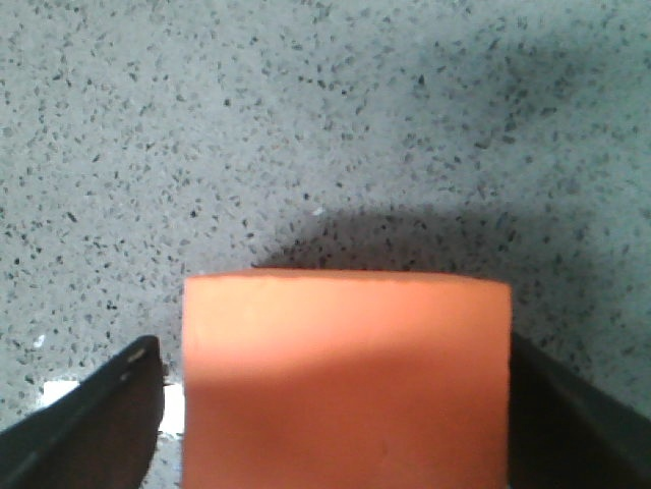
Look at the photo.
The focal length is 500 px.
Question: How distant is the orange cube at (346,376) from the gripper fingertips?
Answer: 28 mm.

